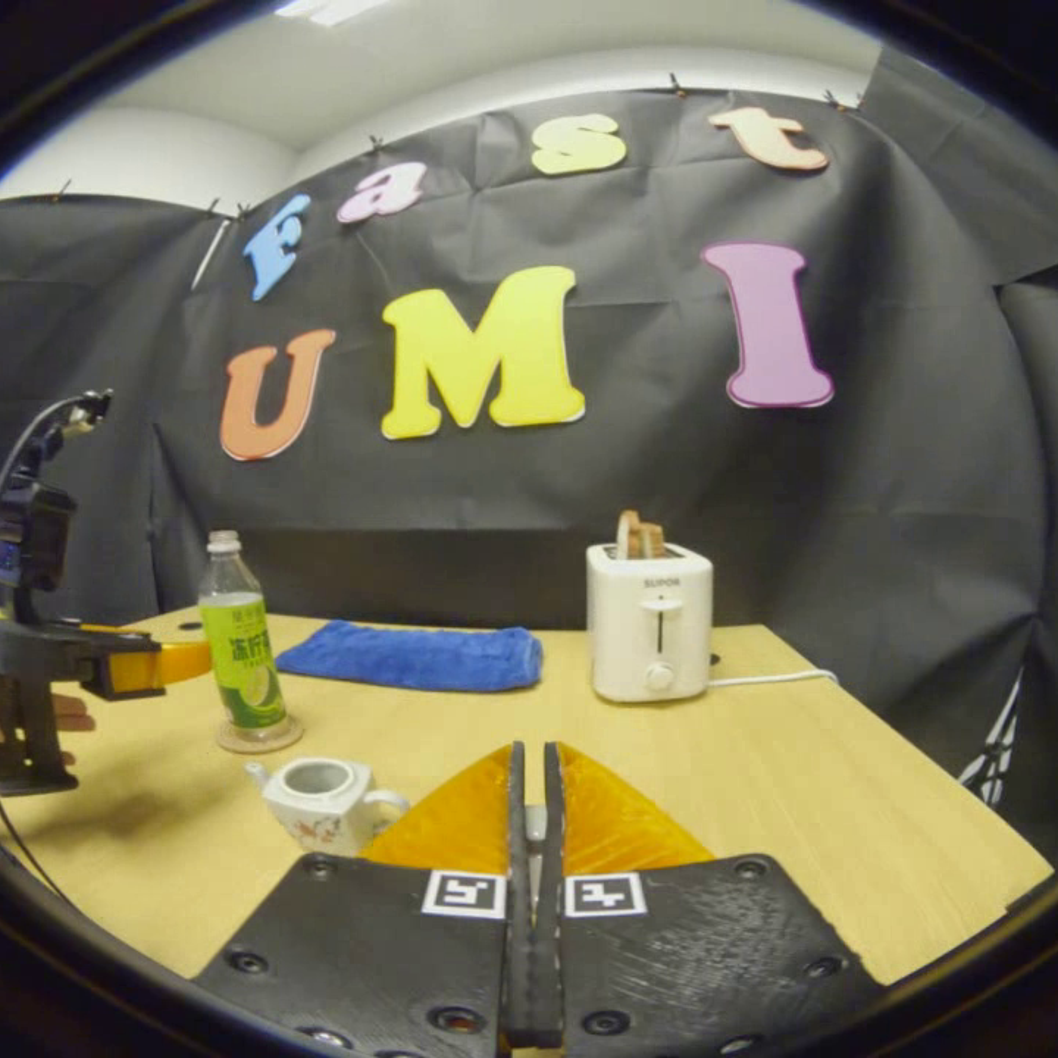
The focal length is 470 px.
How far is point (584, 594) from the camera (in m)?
0.691
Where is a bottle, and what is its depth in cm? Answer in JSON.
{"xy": [260, 729], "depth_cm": 33.6}
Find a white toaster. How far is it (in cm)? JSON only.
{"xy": [651, 592], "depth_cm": 43.6}
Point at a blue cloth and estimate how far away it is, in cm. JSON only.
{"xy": [423, 659], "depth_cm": 56.3}
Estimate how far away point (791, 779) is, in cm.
27.4
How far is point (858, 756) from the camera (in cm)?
27.9
